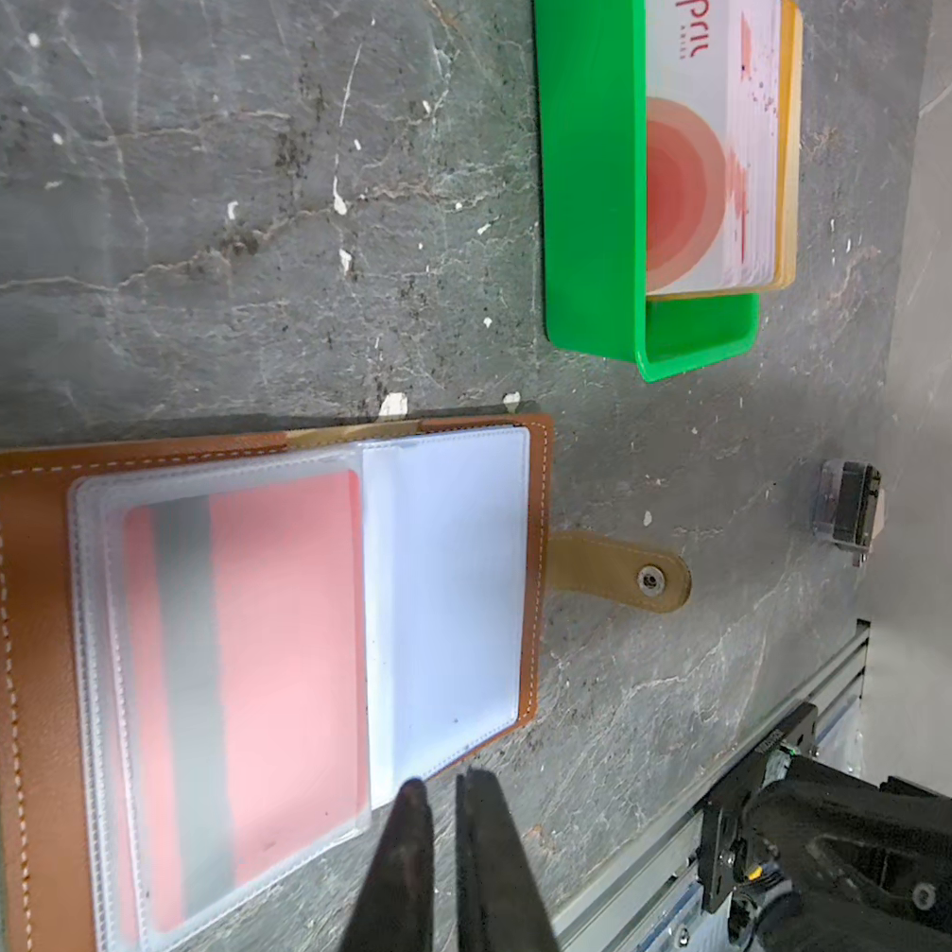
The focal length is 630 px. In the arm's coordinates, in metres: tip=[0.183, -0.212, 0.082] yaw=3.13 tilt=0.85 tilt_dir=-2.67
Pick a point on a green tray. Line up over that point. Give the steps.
Green tray: at (605, 279)
Spot straight below the gripper: (232, 680)
Error right in the picture ≈ 0.111 m
Error up in the picture ≈ 0.090 m
Picture right, in the arm's axes = (cos(yaw), sin(yaw)) = (cos(3.13), sin(3.13)) = (-1.000, 0.012)
Picture up, in the arm's axes = (-sin(yaw), cos(yaw)) = (-0.012, -1.000)
Move = error right × picture right + error up × picture up = 0.111 × (-1.000, 0.012) + 0.090 × (-0.012, -1.000) = (-0.112, -0.089) m
Goal = tip + move = (0.183, -0.212) + (-0.112, -0.089) = (0.071, -0.301) m
Distance to move = √((-0.112)² + (-0.089)²) = 0.143 m
Lined up before the move (within 0.02 m)? 0.143 ≥ 0.02, so no
